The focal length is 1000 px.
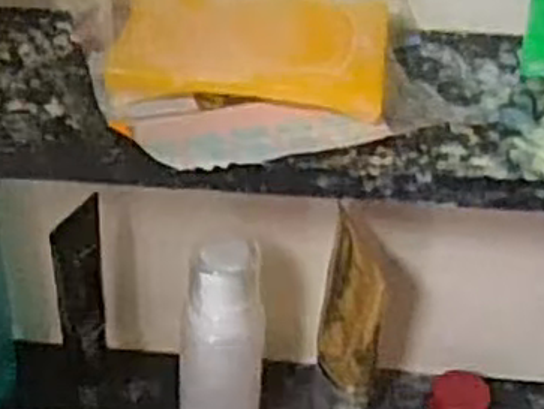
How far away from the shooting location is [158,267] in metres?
0.561

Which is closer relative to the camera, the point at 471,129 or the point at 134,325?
the point at 471,129

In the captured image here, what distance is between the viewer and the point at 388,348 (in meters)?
0.594

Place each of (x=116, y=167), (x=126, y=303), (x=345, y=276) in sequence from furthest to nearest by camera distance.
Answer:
(x=126, y=303) → (x=345, y=276) → (x=116, y=167)

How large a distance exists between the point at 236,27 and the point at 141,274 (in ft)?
0.663

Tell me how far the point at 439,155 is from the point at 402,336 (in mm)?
217

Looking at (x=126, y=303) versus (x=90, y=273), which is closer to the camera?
(x=90, y=273)

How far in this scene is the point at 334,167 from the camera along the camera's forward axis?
0.389 m

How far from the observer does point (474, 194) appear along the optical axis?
39.3 centimetres

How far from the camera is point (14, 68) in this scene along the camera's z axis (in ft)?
1.402

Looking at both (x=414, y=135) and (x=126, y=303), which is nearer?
(x=414, y=135)

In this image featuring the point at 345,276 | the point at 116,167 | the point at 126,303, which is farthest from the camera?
the point at 126,303

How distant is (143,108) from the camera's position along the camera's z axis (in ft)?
1.333

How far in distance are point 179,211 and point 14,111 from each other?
0.153m

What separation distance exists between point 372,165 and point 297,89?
4.2 cm

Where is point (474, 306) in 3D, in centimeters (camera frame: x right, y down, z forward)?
(11.9, 6.0, 60.4)

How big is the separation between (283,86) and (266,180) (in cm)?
3.8

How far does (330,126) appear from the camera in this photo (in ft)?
1.316

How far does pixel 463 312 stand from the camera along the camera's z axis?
0.604m

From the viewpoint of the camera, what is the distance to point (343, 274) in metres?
0.513

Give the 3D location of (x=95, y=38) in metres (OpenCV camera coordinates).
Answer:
(-0.079, -0.074, 0.437)

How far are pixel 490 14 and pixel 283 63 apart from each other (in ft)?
0.382

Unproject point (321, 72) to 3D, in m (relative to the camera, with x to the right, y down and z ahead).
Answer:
(0.020, -0.052, 0.395)
